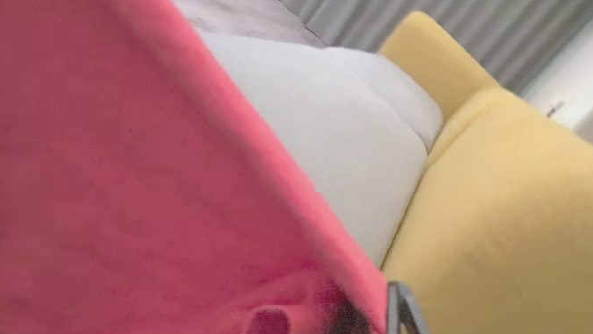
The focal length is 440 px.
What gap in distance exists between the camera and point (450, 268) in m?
0.503

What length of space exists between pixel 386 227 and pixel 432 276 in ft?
0.884

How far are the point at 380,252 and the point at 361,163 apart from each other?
23.7cm

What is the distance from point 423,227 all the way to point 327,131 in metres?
0.287

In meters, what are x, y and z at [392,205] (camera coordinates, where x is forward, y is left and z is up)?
(0.882, -0.196, -0.075)

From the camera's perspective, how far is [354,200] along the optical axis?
0.746 meters

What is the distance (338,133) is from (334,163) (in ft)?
0.489

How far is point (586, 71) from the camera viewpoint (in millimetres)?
2126

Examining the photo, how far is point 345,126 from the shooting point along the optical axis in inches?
39.48

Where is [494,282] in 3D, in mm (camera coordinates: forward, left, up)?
(465, -228, -129)

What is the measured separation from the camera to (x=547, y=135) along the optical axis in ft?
2.160

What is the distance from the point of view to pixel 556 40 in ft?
10.703

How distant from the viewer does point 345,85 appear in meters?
1.298

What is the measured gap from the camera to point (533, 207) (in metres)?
0.459

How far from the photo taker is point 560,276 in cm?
43.2

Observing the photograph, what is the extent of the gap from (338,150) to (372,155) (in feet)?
0.518

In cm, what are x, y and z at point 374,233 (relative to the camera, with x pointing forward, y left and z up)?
(71.9, -12.9, -10.9)
